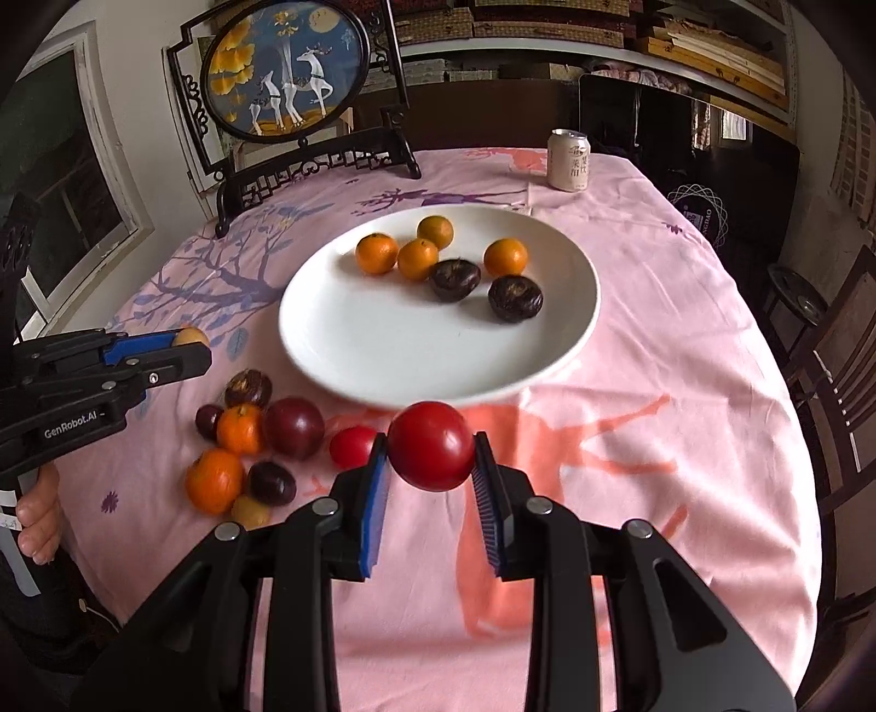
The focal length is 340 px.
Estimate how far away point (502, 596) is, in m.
0.13
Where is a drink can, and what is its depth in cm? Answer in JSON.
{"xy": [568, 159], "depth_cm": 39.0}
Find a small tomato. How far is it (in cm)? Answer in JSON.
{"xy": [353, 445], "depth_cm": 17.8}
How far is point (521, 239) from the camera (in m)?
0.30
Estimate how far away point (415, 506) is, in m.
0.17
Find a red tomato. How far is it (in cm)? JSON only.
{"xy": [431, 453], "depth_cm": 10.3}
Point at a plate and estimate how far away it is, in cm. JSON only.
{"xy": [384, 373], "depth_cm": 23.0}
